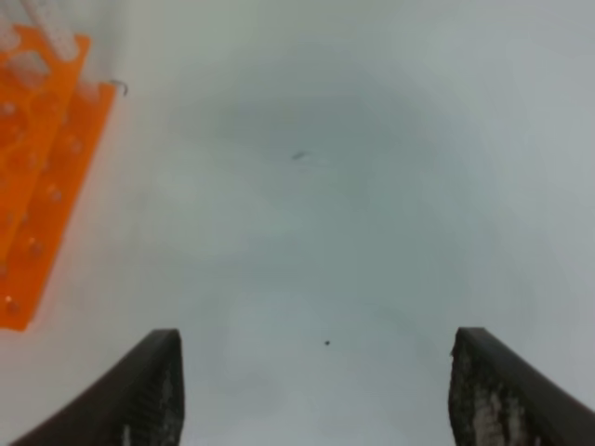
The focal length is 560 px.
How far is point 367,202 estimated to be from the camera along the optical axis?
0.355m

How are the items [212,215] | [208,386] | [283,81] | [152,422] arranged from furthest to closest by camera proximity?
[283,81] → [212,215] → [208,386] → [152,422]

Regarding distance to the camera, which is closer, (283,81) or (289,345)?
(289,345)

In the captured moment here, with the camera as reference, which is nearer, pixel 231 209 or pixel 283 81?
pixel 231 209

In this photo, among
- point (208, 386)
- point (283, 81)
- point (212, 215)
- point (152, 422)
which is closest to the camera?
point (152, 422)

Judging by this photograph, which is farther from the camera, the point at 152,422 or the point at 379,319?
the point at 379,319

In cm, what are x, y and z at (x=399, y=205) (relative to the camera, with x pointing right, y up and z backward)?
(6.6, 1.3, -35.4)

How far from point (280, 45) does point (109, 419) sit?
1.168 feet

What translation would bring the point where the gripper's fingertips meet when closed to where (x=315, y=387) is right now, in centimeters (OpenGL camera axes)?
(0.6, -5.9, -19.3)

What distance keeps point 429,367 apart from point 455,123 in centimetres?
16.4

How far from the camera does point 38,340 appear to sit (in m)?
0.323

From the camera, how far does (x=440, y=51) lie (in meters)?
0.400

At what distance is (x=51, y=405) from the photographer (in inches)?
12.22

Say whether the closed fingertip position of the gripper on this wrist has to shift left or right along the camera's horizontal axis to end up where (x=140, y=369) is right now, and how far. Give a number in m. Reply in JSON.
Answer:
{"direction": "left", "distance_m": 0.031}

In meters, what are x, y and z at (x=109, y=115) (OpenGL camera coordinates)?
(-0.124, 0.074, -0.375)

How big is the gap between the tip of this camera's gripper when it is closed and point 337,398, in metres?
0.203

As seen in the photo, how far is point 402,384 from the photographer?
0.314 m

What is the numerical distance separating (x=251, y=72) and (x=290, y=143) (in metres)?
0.063

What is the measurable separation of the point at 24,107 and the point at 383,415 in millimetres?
265

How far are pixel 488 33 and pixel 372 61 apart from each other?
0.088 metres

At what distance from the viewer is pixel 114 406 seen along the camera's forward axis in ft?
0.283

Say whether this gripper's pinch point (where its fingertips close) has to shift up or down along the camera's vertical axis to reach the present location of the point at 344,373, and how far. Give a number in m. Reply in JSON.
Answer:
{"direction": "down", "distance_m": 0.052}

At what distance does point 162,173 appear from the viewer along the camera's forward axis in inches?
14.29

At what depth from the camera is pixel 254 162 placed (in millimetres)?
366

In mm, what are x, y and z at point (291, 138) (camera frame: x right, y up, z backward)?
(-3, 58, -373)

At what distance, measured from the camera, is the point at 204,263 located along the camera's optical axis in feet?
1.116

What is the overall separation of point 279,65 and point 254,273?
15.4cm
